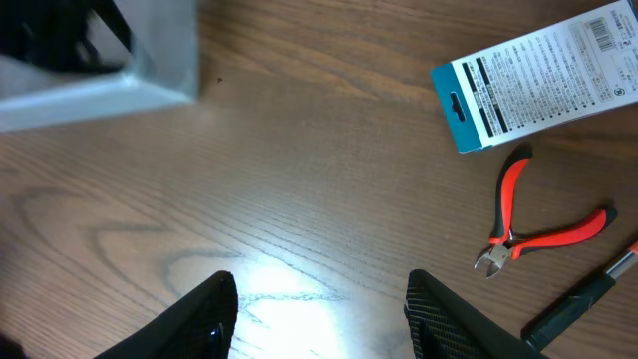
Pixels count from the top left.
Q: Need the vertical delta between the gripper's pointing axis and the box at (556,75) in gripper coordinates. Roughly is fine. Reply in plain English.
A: I'd say 4 centimeters up.
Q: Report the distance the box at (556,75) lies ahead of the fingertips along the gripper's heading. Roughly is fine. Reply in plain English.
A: Estimated 19 centimeters.
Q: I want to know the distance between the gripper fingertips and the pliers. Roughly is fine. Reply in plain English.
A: roughly 23 centimeters
